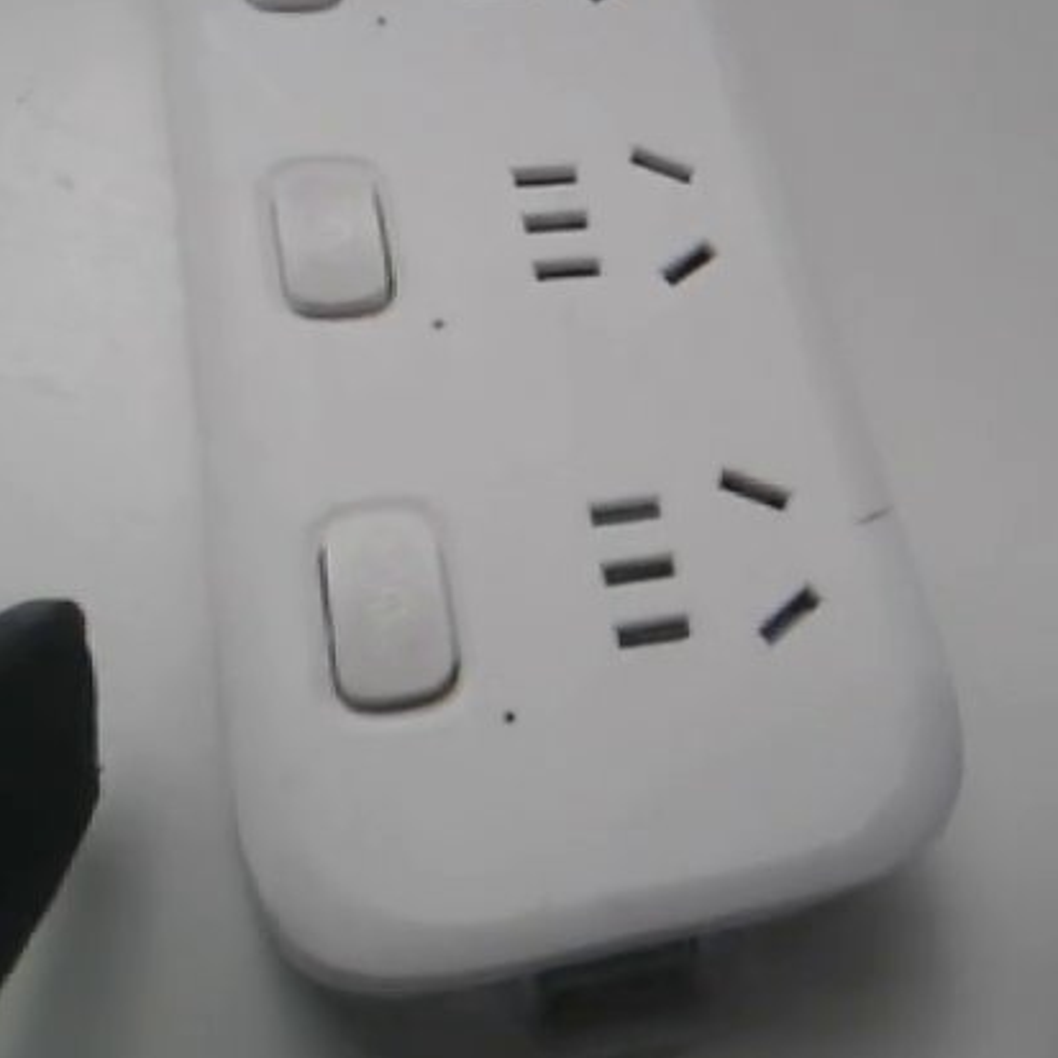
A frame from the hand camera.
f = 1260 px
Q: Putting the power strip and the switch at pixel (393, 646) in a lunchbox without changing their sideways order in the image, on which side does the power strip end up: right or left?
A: right
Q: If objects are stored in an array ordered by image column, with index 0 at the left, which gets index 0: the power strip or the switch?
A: the switch
